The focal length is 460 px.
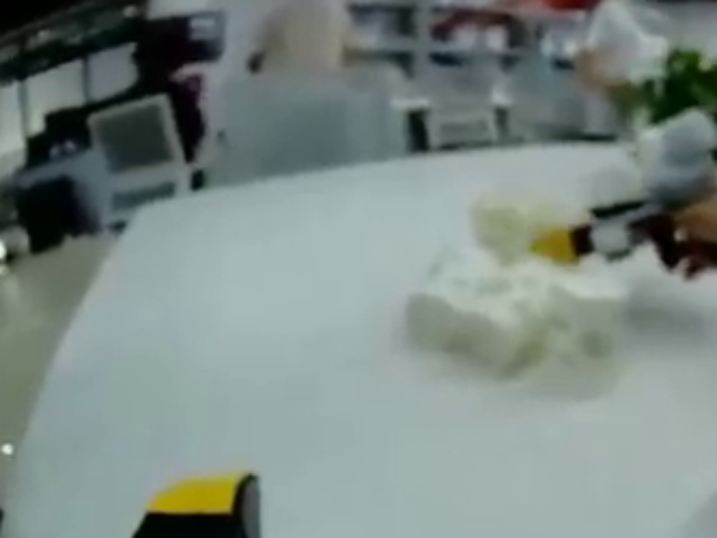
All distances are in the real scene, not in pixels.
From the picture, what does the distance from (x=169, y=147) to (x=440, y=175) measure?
1.321 metres

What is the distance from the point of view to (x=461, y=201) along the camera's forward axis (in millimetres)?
777

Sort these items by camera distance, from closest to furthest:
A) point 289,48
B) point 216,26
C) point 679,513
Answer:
point 679,513, point 289,48, point 216,26

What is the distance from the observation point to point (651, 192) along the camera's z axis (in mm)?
326

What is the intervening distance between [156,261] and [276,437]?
0.464 meters

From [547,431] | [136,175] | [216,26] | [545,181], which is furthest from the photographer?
[216,26]

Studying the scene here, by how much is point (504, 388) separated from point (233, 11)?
17.053ft

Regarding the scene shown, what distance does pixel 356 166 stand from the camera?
112.6cm

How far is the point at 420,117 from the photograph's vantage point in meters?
2.866

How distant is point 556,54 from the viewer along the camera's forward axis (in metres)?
4.743

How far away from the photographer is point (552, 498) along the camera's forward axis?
0.747ft

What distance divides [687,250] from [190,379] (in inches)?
18.20

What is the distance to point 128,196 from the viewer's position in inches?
78.71

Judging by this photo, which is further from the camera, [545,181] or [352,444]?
[545,181]

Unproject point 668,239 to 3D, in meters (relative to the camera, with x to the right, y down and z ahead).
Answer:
(0.260, -0.027, 0.326)

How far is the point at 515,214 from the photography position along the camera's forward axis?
18.29 inches

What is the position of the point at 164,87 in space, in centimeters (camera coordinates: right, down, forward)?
(-130.5, -110.3, 257.2)

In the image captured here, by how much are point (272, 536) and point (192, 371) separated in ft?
0.664

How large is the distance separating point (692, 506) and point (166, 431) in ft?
1.225

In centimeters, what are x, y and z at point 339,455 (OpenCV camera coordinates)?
(-1.9, 12.3, 29.2)

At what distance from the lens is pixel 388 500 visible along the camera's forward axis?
25.1cm
